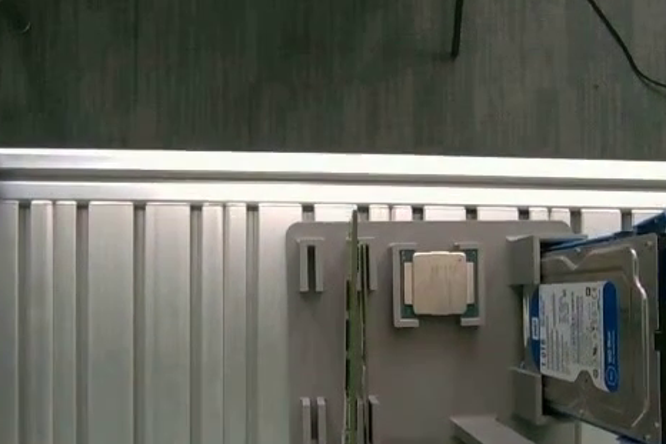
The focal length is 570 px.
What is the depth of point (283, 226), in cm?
40.2
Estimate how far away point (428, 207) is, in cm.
41.1
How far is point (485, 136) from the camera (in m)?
1.278
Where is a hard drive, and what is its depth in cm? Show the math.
Position in the image: (613, 309)
Edges: (616, 234), (616, 433)
Size in pixels = 433 - 234 = 199 px
Physical size ~ 10.4 cm
Depth = focal length * physical size / size in pixels = 570 * 10.4 / 199 = 29.8 cm
